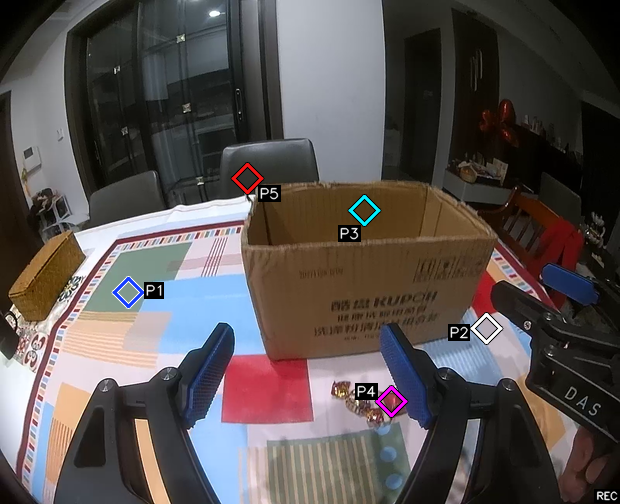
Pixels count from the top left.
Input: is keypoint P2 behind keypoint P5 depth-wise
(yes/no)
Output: No.
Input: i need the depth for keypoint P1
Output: 346 mm.
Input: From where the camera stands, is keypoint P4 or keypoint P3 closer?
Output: Keypoint P4.
